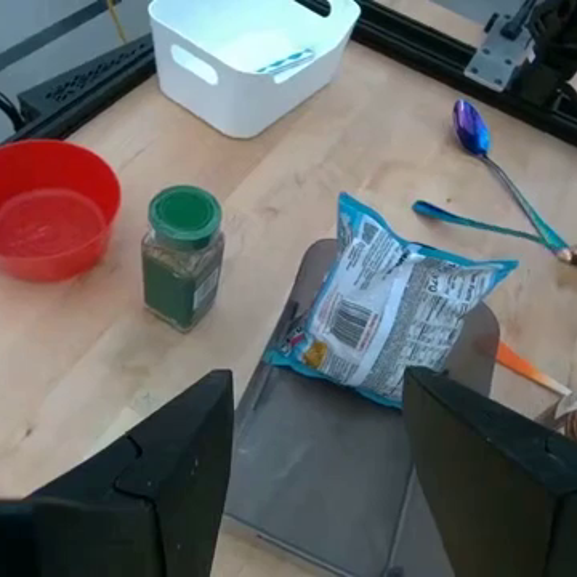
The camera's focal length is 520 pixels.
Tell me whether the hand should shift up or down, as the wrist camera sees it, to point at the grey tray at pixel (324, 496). Down
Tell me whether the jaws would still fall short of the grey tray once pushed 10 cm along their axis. Yes
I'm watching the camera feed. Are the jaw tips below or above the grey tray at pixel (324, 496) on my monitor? Above
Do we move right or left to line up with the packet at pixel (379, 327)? Right
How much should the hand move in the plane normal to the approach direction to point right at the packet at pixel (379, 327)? Right: 5.9 cm; down: 7.5 cm
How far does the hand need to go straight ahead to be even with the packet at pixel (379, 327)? Around 20.1 cm
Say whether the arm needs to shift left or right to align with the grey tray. Right
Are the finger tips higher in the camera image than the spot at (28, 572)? Yes
